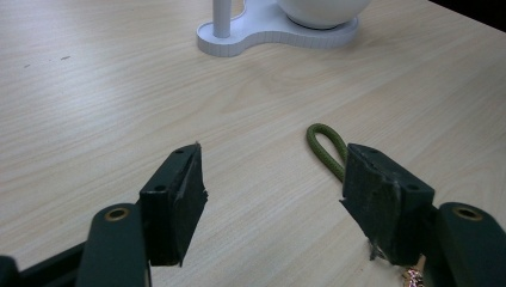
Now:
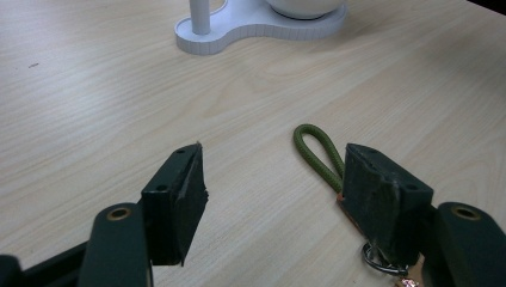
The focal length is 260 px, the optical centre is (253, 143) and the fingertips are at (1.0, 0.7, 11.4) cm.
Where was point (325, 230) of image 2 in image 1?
[335, 221]
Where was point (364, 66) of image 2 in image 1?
[375, 75]
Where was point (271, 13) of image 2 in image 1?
[287, 22]
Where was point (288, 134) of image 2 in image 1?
[301, 132]
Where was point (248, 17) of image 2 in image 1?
[266, 24]
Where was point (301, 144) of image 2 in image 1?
[314, 141]
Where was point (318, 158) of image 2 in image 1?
[329, 155]
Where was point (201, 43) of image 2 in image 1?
[221, 46]
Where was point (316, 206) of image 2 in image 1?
[327, 198]
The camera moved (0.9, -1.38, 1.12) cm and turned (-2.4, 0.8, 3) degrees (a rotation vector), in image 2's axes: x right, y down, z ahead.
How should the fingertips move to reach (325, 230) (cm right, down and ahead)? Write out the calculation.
In image 1: (335, 221)
Lens distortion: small
Corrected for the turn = (335, 221) rotated by (2.4, -0.8, -3) degrees = (334, 205)
Disparity in y = 205 - 230 = -25 px
Pixels from centre = 205 - 143 = 62 px
Depth = (focal length * move down - pixels from centre * move ahead) / disparity = (260 * (-1.38) - 62 * 1.12) / (-25) = (-358.8 - 69.44) / (-25) = -428.24 / (-25) = 17.1 cm
Right of the camera = (x - centre x) * depth / focal length = (325 - 253) * 17.1 / 260 = 4.7 cm
Down from the camera = (y - centre y) * depth / focal length = (230 - 143) * 17.1 / 260 = 5.7 cm
Offset = (right, down, depth) - fingertips = (4.7, 5.7, 17.1) - (1.0, 0.7, 11.4) = (3.7, 5.0, 5.7) cm
Between the fingers? no
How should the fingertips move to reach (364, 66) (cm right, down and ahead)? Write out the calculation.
In image 1: (375, 75)
Lens distortion: small
Corrected for the turn = (375, 75) rotated by (2.4, -0.8, -3) degrees = (368, 57)
Disparity in y = 57 - 66 = -9 px, too small to triangulate
Depth: about 29.1 cm
Right of the camera: about 12.6 cm
Down from the camera: about -8.7 cm
Offset = (right, down, depth) - fingertips = (12.6, -8.7, 29.1) - (1.0, 0.7, 11.4) = (11.6, -9.4, 17.7) cm
Between the fingers? no
